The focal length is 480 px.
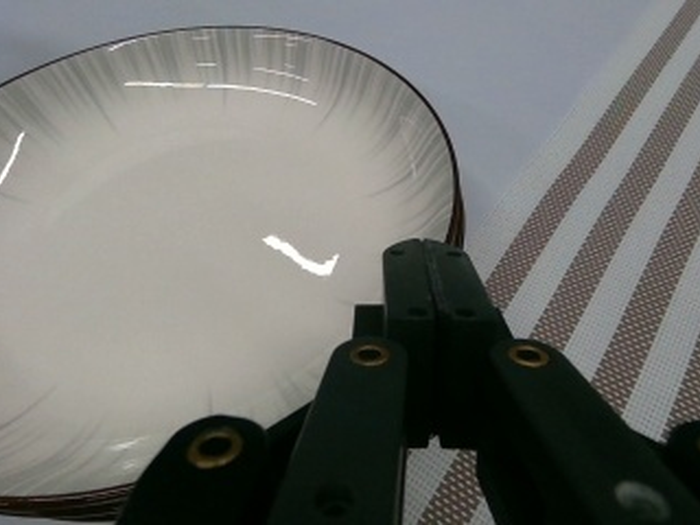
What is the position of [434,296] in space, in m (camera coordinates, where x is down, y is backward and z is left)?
(0.006, -0.084, -0.015)

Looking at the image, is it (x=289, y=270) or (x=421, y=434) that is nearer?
(x=421, y=434)

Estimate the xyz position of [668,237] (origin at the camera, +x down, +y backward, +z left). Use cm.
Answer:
(-0.9, -16.8, -11.8)

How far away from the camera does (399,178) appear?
0.17 metres

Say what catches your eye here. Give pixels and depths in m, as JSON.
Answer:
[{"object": "top plate", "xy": [169, 252], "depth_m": 0.181}]

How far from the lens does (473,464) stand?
131 millimetres

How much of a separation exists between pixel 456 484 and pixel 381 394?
8.4 centimetres

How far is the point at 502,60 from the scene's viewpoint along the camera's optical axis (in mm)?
248

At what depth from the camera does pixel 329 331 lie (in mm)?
153

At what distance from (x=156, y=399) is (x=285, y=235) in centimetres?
7.0

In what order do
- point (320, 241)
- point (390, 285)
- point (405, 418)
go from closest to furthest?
1. point (405, 418)
2. point (390, 285)
3. point (320, 241)

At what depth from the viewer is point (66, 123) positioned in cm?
19.6

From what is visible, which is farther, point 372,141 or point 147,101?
point 147,101

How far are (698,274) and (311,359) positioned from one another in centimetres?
13.6

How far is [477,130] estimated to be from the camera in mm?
216

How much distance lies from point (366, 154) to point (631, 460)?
151mm

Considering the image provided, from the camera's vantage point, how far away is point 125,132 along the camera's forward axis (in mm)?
207

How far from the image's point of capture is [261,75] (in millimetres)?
204
